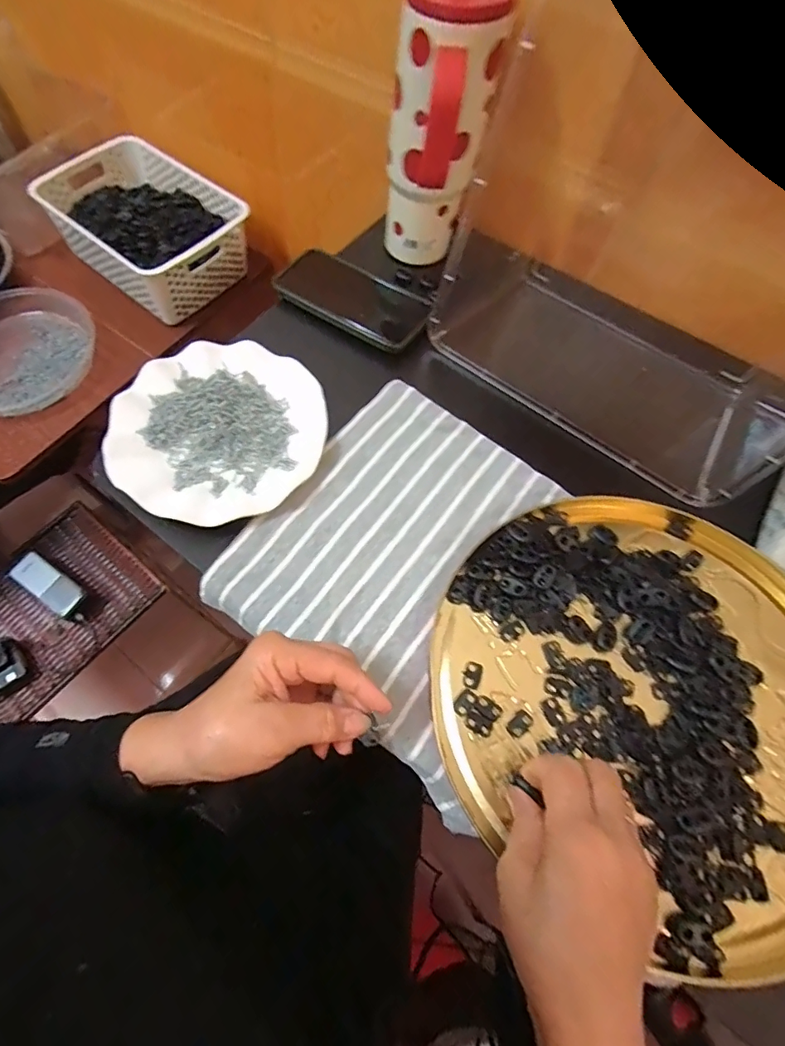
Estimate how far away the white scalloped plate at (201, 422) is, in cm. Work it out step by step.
Endpoints: (102, 440), (327, 439)
Physical span ≈ 19.6 cm
Span in pixels = √((327 − 102)² + (440 − 439)²) = 225 px
Focal length ≈ 480 px
Distance = focal length × physical span / span in pixels = 480 × 19.6 / 225 = 41.8 cm
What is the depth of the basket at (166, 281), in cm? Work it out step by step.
Endpoints: (69, 160), (234, 285)
Physical span ≈ 33.9 cm
Span in pixels = √((234 − 69)² + (285 − 160)²) = 207 px
Distance = focal length × physical span / span in pixels = 480 × 33.9 / 207 = 78.6 cm
